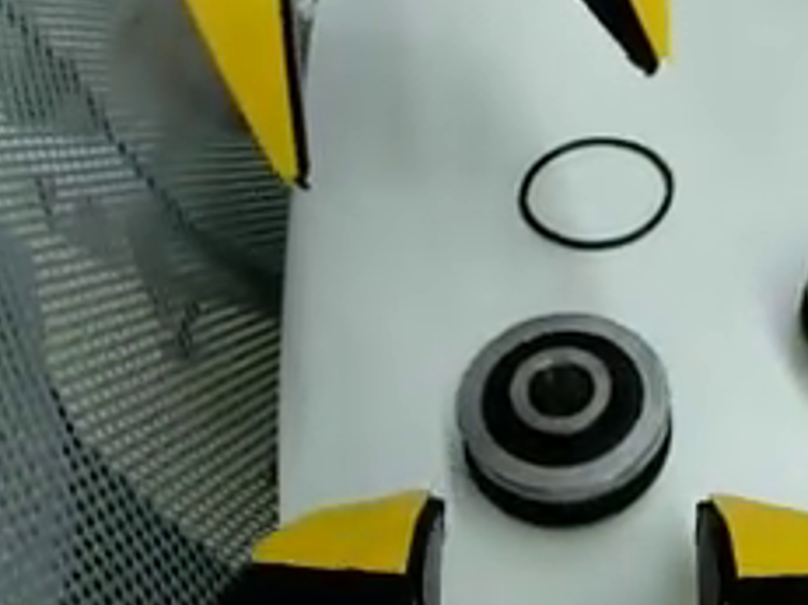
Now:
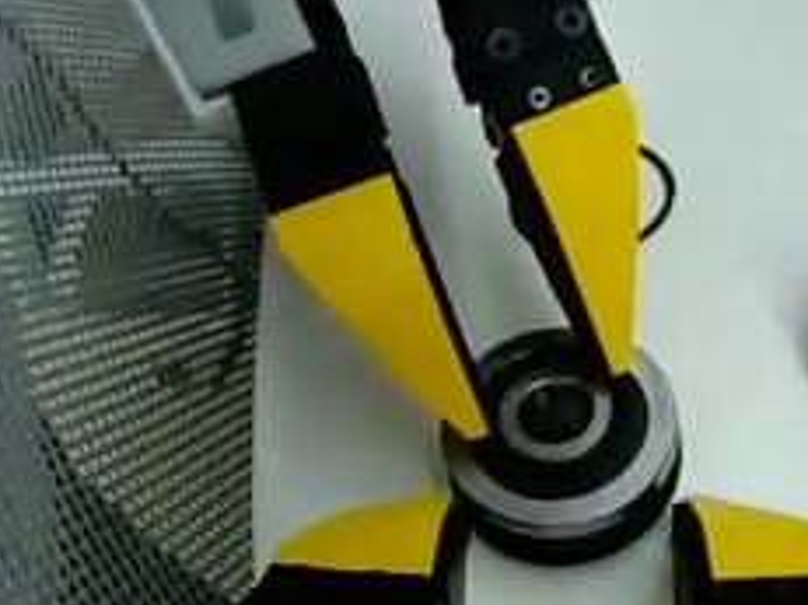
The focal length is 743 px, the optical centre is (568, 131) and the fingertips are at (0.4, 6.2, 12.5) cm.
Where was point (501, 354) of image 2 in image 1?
[514, 335]
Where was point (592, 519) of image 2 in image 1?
[589, 485]
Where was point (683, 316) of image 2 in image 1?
[677, 306]
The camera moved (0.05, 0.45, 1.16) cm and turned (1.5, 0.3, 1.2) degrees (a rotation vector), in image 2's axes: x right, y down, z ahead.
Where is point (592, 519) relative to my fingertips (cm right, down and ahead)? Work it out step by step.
Same point in image 1: (589, 485)
Lens distortion: significant, but it mostly cancels in the depth
Without the rotation = (589, 485) rotated by (-1.5, -0.3, -1.2) degrees = (593, 509)
Parallax in y = 509 - 519 = -10 px
Pixels from centre = 509 - 131 = 378 px
Depth = (focal length · move down - pixels from centre · move ahead) / parallax = (743 · 0.45 - 378 · 1.16) / (-10) = (334.35 - 438.48) / (-10) = -104.13 / (-10) = 10.4 cm
Right of the camera ≈ 0.4 cm
Down from the camera ≈ 6.0 cm
Offset = (right, down, depth) - fingertips = (0.4, 6.0, 10.4) - (0.4, 6.2, 12.5) = (0.0, -0.2, -2.1) cm
Would closing now pinch that exact spot? yes
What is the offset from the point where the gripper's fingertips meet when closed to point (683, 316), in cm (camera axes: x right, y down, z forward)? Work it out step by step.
Same point in image 1: (677, 306)
Lens distortion: small
Without the rotation = (677, 306) rotated by (-1.5, -0.3, -1.2) degrees = (678, 324)
Parallax in y = 324 - 316 = 8 px, too small to triangulate
Depth by eye ≈ 15.7 cm
Right of the camera = (x - centre x) · depth / focal length = (683 - 568) · 15.7 / 743 = 2.4 cm
Down from the camera = (y - centre y) · depth / focal length = (316 - 131) · 15.7 / 743 = 3.9 cm
Offset = (right, down, depth) - fingertips = (2.4, 3.9, 15.7) - (0.4, 6.2, 12.5) = (2.0, -2.3, 3.2) cm
Would closing now pinch that exact spot? no
